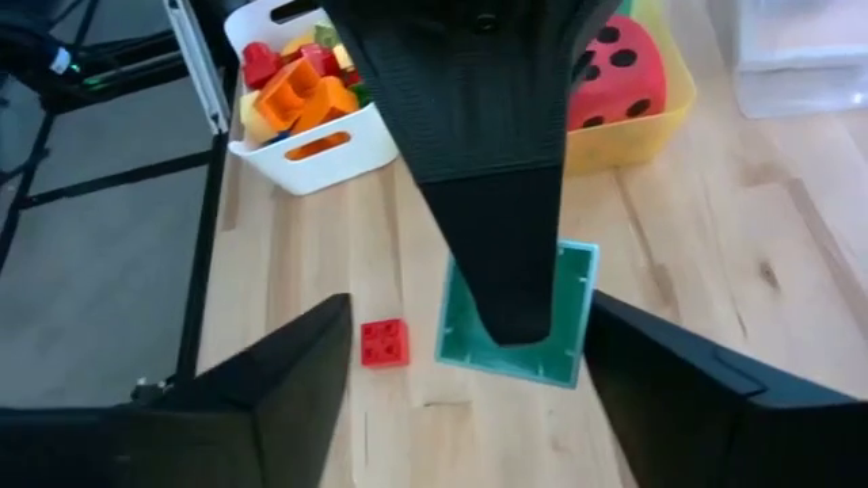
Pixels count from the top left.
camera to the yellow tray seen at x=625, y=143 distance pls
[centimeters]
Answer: 32.5 centimeters or so.
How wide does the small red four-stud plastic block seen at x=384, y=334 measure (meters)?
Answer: 0.034 meters, roughly.
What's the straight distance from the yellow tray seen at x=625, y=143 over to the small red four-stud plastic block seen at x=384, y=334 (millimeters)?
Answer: About 228 millimeters apart.
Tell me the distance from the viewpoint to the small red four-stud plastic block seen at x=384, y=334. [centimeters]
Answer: Close to 32.9 centimeters.
